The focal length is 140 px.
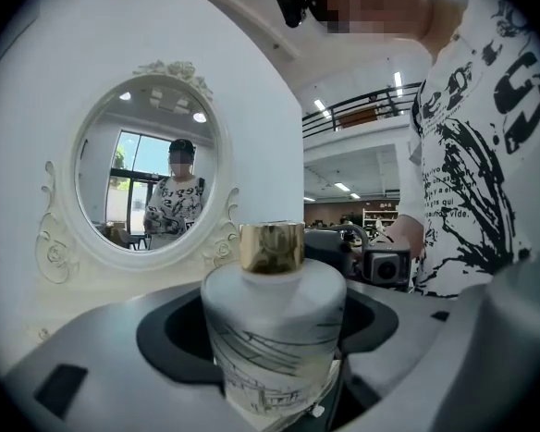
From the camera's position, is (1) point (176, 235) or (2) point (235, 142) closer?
(1) point (176, 235)

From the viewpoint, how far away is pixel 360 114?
2.404 m

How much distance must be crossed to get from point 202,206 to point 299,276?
17.84 inches

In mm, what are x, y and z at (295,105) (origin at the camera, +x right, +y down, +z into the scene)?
(213, -932, 982)

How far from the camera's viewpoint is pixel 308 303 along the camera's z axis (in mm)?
66

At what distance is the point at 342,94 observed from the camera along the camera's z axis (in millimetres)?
2794

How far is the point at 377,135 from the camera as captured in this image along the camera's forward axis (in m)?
1.979

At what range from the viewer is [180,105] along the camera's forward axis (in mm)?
375

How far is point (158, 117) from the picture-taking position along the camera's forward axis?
0.342 m

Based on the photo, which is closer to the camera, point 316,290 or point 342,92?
point 316,290

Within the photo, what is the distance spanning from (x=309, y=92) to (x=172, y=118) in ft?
14.242

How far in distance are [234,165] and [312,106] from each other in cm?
453.7

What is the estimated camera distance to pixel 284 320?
6.0 cm

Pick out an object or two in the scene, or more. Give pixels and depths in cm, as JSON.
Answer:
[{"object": "small bottle", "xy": [276, 299], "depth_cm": 6.9}, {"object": "gold cap", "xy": [271, 246], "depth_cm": 8.0}]

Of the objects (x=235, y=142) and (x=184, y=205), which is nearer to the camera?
(x=184, y=205)

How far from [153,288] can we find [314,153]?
3433mm

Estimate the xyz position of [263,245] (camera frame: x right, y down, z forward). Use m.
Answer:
(-0.004, 0.017, 0.080)

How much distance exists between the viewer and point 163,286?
0.329 m
